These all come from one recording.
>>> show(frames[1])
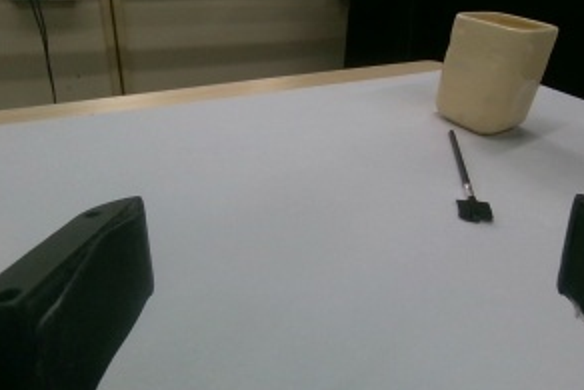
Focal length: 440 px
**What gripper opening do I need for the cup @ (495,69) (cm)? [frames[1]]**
Looks like 9.8 cm.

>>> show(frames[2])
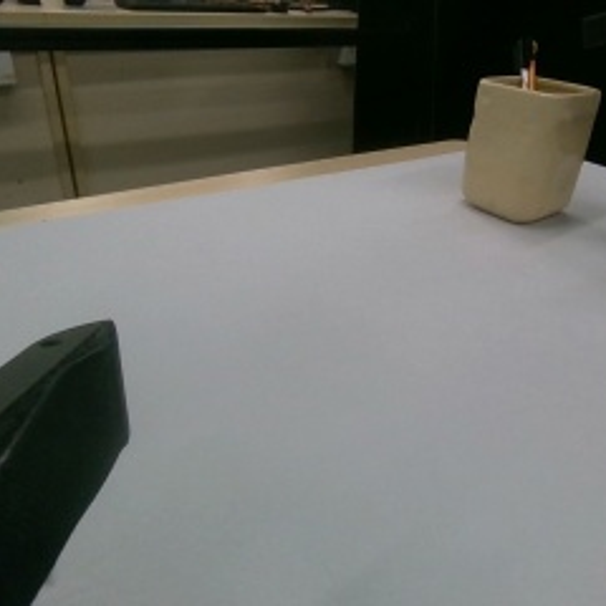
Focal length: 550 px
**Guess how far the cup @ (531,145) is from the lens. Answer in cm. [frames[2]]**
About 44.3 cm.

